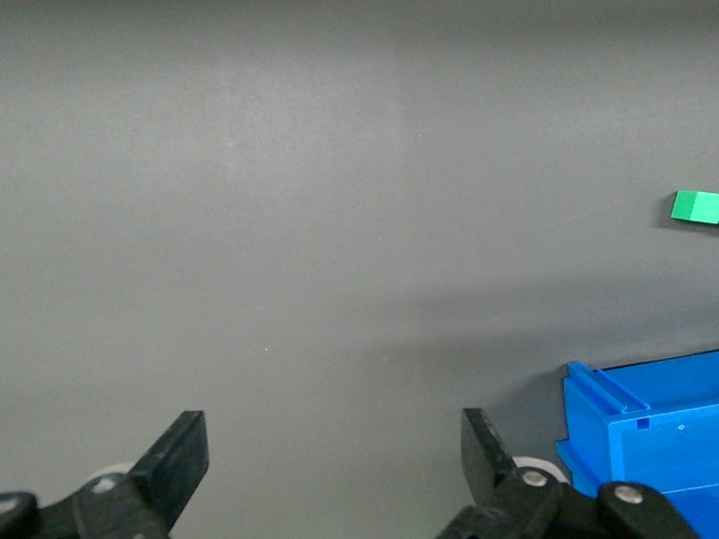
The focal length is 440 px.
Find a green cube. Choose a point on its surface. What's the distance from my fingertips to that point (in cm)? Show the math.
Where the fingertips would meet: at (335, 438), depth ≈ 16.4 cm
Green cube: at (695, 207), depth ≈ 52.5 cm
Ahead = object depth - fingertip depth = 52.5 - 16.4 = 36.1 cm
Right of the fingertips ≈ 41.5 cm
Down from the fingertips ≈ -14.4 cm
Straight-line distance = √(ahead² + right² + down²) = √(36.1² + 41.5² + (-14.4)²) = 56.9 cm
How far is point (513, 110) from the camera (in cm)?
52.8
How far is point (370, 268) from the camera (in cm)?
56.1
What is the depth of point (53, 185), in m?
0.54
